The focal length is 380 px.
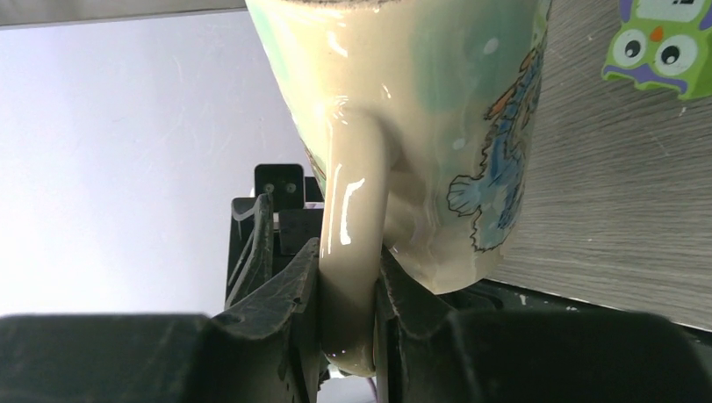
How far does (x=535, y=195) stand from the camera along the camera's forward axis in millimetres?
304

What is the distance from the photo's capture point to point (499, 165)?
0.411 ft

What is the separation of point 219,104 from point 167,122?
0.323 ft

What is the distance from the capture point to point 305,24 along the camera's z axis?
89 millimetres

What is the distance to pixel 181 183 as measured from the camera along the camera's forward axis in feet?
2.240

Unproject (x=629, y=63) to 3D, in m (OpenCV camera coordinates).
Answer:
(0.141, -0.071, 0.195)

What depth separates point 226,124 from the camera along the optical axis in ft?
2.326

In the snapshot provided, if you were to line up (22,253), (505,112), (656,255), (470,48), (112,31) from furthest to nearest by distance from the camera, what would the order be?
1. (112,31)
2. (22,253)
3. (656,255)
4. (505,112)
5. (470,48)

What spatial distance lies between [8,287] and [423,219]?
0.767 meters

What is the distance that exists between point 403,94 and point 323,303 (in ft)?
0.201

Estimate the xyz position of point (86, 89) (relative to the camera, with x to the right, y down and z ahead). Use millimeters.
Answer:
(-466, -193, 651)

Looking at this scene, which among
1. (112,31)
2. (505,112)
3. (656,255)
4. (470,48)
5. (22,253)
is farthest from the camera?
(112,31)

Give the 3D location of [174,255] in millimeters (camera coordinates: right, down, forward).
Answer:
(-324, 96, 672)

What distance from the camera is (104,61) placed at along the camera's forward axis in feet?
2.167

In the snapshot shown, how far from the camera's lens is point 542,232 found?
30.4 cm

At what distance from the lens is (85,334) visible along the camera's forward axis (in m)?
0.033

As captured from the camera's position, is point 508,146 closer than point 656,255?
Yes

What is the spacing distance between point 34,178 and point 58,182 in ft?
0.113

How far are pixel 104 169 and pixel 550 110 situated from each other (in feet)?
2.260

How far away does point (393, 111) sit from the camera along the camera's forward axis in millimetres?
100

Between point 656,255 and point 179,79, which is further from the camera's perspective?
point 179,79

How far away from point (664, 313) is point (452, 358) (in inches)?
9.94

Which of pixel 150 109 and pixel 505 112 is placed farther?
pixel 150 109
